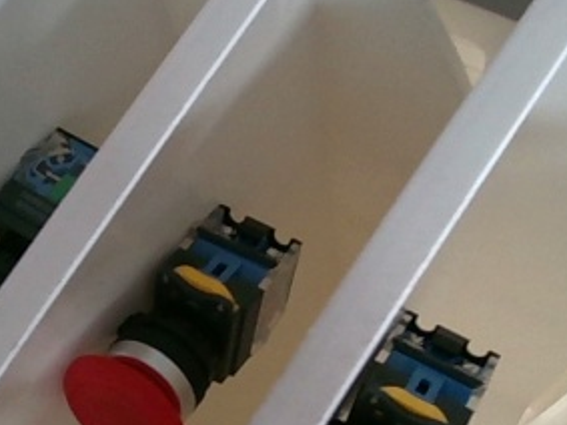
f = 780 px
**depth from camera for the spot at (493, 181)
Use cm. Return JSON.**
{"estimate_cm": 24.1}

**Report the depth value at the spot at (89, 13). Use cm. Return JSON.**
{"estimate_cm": 23.9}

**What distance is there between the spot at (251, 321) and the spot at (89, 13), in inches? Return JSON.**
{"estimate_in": 4.2}

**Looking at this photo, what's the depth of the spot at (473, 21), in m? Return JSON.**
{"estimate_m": 0.214}

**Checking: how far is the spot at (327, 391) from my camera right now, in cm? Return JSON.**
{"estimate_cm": 14.4}

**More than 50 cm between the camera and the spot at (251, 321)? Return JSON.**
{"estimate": false}

